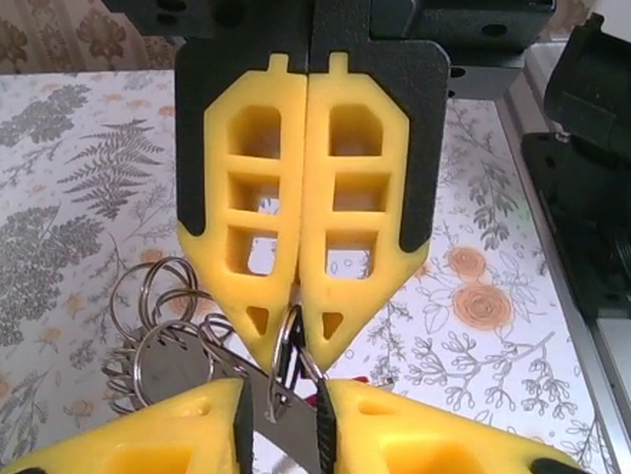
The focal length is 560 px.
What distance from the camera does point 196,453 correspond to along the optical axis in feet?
0.231

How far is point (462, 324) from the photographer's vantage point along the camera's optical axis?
1.257 ft

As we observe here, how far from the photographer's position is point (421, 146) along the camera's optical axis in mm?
107

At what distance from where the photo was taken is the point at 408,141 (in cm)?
10.7

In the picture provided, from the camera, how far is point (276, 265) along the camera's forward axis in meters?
0.112

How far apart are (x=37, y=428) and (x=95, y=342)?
0.214 feet

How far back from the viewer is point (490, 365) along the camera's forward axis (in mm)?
361

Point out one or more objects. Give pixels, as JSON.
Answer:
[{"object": "held ring", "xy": [286, 375]}]

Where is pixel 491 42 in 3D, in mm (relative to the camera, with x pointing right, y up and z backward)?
(43, 47, -135)

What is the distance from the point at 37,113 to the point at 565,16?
24.41 inches

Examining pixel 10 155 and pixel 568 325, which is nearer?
pixel 568 325

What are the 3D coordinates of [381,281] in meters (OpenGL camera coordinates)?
(0.013, -0.009, -0.112)

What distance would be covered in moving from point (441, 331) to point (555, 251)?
11.8 centimetres

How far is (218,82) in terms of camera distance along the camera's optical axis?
107 mm

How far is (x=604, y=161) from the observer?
15.25 inches

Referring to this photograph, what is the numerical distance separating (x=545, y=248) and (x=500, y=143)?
0.132 meters

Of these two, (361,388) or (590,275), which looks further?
(590,275)

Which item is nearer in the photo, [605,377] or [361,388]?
[361,388]
